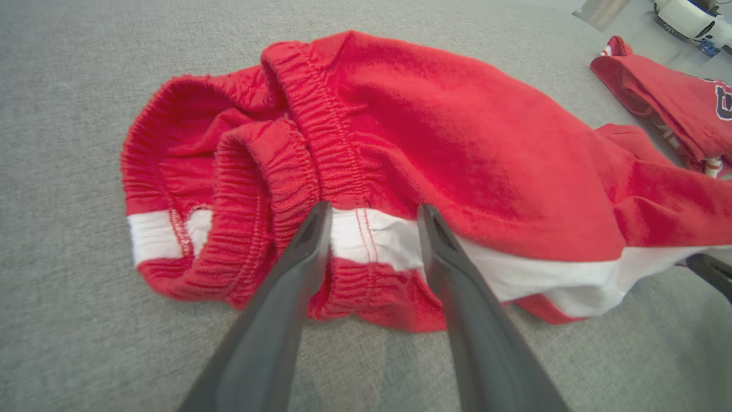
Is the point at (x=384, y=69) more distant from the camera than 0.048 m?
Yes

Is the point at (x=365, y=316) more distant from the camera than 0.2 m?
No

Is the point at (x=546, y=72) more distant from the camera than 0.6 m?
No

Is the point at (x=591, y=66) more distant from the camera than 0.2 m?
Yes

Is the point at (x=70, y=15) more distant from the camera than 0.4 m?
No

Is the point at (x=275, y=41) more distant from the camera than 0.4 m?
No

